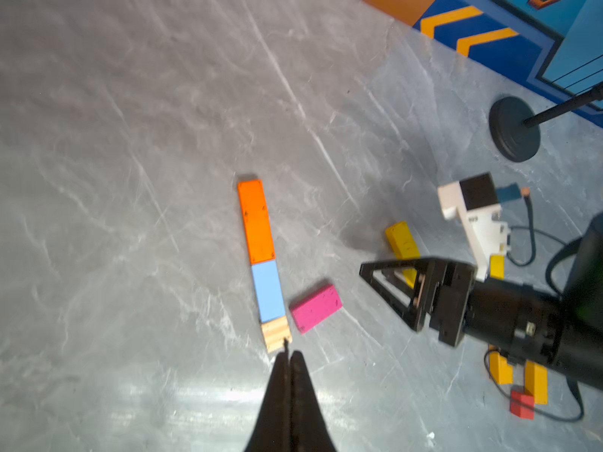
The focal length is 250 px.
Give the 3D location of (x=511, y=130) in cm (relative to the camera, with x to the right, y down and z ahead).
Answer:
(37.0, -15.8, 46.4)

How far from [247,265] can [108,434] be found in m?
0.193

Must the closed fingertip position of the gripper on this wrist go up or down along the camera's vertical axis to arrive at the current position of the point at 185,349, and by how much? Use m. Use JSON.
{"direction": "down", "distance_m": 0.072}

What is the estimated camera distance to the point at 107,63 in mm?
266

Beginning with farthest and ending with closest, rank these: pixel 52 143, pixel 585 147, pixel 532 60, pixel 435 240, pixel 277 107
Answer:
pixel 585 147 → pixel 532 60 → pixel 435 240 → pixel 277 107 → pixel 52 143

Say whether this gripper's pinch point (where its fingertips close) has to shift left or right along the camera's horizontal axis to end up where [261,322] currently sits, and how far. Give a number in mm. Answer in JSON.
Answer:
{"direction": "left", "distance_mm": 43}

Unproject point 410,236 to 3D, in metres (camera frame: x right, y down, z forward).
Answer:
(0.151, 0.014, 0.361)

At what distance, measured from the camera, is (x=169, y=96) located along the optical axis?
284mm

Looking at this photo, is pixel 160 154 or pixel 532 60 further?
pixel 532 60

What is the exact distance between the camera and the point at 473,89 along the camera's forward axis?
46.8cm

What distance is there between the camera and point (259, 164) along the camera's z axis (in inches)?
12.33

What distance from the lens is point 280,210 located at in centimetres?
31.6

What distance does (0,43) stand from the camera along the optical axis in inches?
9.23

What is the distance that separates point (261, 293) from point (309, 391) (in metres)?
0.213

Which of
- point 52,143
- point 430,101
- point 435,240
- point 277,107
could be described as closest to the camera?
point 52,143

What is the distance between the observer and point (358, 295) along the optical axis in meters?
0.340

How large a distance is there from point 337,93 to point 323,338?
0.314 metres

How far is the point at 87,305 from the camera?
0.237 m

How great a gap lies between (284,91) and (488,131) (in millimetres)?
383

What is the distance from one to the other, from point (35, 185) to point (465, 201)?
41.1 cm

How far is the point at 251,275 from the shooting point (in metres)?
0.294

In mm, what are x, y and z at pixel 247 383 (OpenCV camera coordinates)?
(-61, 163, 280)

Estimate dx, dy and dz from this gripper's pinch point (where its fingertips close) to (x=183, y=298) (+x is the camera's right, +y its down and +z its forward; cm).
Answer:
(-12.3, 2.3, 17.1)

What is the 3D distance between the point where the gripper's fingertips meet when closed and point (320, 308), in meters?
0.213

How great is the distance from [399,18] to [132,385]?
615mm

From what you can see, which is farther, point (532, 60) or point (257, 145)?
point (532, 60)

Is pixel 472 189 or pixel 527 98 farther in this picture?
pixel 527 98
